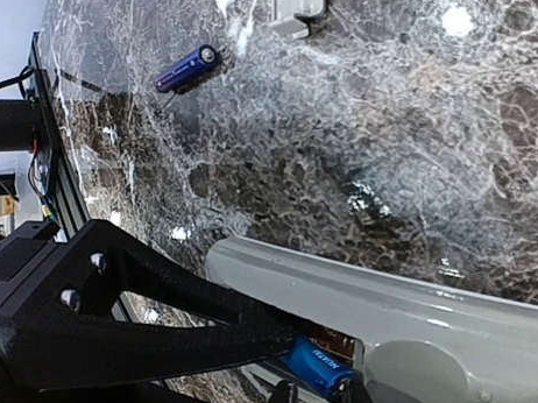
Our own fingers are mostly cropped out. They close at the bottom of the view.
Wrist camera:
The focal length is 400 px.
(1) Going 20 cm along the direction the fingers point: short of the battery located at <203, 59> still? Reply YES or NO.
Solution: NO
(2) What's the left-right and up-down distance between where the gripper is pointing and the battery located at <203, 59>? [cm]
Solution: 4.9 cm left and 7.1 cm up to line up with the battery located at <203, 59>.
